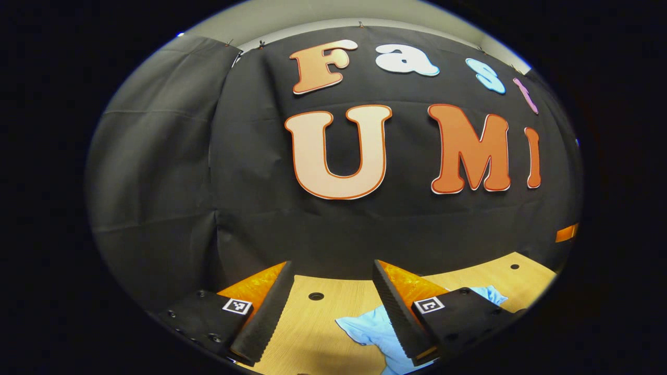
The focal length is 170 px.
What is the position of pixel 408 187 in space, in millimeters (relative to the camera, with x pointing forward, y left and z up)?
(474, -230, 13)

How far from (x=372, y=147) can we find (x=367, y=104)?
16.8cm

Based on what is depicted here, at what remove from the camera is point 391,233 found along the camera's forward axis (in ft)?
1.68

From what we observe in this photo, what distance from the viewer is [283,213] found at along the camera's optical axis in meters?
0.60

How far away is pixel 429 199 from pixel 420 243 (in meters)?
0.18

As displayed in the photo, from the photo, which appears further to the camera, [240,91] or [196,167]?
[240,91]

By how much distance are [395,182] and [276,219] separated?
17.66 inches

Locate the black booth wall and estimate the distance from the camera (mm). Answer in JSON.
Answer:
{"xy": [338, 228], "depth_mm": 556}

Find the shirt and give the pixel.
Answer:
(372, 331)

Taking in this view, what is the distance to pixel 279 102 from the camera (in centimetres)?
57.2

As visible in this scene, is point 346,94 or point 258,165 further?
point 258,165

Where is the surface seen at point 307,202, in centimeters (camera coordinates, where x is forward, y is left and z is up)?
(57.6, 9.1, -4.5)

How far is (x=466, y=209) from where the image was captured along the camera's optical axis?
16.50 inches

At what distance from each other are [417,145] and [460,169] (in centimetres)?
16.7

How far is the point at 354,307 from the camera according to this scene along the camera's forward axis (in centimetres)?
42.4

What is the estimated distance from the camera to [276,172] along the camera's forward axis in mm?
595

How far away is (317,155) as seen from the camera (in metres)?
0.54

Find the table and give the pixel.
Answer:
(312, 333)

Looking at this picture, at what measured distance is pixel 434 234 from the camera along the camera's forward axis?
0.47m

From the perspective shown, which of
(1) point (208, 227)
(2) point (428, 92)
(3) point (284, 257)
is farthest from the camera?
(3) point (284, 257)
